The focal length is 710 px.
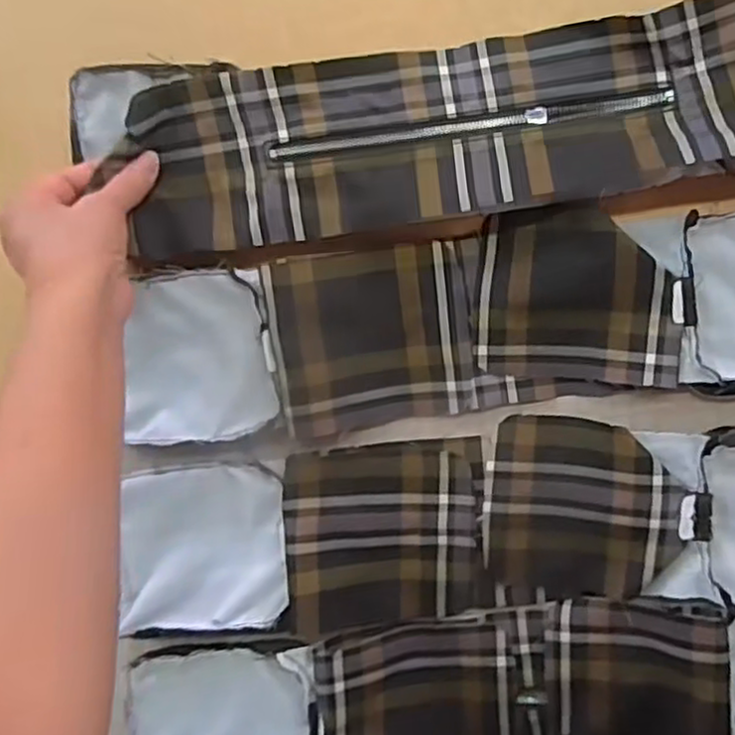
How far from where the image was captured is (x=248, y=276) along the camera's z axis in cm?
47.8

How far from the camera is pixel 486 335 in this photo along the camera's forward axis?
0.471 m

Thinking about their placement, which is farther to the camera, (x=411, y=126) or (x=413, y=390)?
(x=413, y=390)

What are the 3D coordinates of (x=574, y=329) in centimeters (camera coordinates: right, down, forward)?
(13.9, -2.4, 45.7)

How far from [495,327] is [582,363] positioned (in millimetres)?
64

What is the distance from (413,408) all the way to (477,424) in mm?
46

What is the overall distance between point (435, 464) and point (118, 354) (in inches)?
8.32

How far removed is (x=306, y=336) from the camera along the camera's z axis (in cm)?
47.7

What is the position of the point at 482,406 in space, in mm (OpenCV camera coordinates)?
(80, 26, 483)

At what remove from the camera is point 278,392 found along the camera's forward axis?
49.0 centimetres

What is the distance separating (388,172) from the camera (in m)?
0.454

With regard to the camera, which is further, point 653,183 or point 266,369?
point 266,369

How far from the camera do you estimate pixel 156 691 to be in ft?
1.835

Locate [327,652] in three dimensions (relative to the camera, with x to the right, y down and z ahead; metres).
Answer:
(-0.021, 0.188, 0.525)

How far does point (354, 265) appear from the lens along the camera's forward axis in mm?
470

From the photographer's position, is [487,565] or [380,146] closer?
[380,146]

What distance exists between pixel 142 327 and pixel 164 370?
0.032m

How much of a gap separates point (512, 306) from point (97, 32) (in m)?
0.332

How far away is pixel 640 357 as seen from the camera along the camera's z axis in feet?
1.455

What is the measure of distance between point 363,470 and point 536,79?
0.286 m

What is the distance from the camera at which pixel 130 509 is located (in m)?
0.546
